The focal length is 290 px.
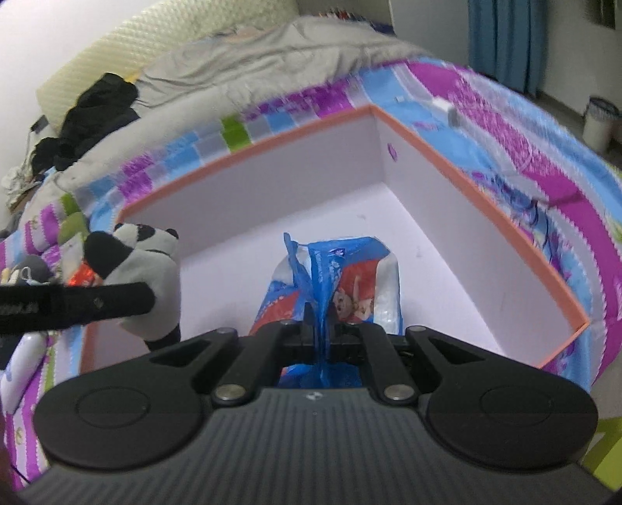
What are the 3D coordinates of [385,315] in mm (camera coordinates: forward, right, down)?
(131, 33, 36)

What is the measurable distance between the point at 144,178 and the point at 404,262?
1.778 feet

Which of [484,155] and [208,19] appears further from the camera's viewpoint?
[208,19]

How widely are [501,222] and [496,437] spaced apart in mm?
162

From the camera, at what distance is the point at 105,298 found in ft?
0.38

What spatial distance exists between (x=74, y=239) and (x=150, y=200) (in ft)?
1.15

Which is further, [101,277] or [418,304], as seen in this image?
[418,304]

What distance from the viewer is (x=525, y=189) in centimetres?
28.6

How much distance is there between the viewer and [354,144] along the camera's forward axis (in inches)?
13.24

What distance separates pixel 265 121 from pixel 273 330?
542mm

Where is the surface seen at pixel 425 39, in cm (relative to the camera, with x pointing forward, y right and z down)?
(149.2, 73.8, -134.0)

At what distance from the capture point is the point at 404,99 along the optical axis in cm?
51.9

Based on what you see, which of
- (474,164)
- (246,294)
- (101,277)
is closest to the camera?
(101,277)

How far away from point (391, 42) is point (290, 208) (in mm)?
697

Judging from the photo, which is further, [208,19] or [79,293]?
[208,19]

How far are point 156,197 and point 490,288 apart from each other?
365mm

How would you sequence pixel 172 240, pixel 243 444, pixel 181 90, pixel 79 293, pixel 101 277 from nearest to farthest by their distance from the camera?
1. pixel 243 444
2. pixel 79 293
3. pixel 101 277
4. pixel 172 240
5. pixel 181 90

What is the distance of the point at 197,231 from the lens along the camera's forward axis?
1.188ft

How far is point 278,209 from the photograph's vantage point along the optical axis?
37.5 centimetres

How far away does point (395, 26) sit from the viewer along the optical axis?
137.2cm

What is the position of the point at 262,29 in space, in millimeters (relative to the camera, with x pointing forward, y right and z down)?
(1017, -237, -933)

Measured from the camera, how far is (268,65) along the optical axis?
2.259 ft

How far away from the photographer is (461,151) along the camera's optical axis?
390mm
